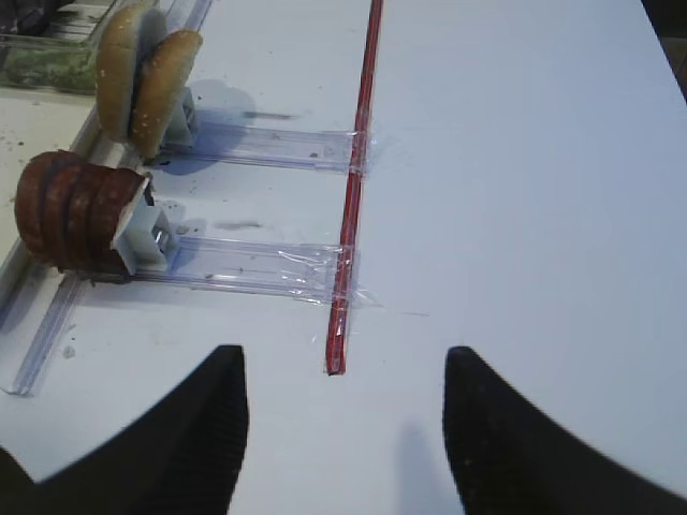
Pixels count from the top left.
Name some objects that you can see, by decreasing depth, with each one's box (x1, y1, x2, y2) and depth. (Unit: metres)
1. green pickle: [0, 46, 96, 93]; 0.415 m
2. clear plastic rail: [160, 112, 353, 173]; 0.397 m
3. white plastic block: [163, 87, 199, 147]; 0.377 m
4. red plastic strip: [325, 0, 383, 376]; 0.301 m
5. white plastic block: [112, 178, 178, 276]; 0.299 m
6. brown burger patty: [87, 168, 144, 271]; 0.297 m
7. brown burger patty: [65, 165, 114, 271]; 0.293 m
8. brown burger patty: [42, 163, 87, 269]; 0.285 m
9. brown burger patty: [14, 151, 62, 263]; 0.284 m

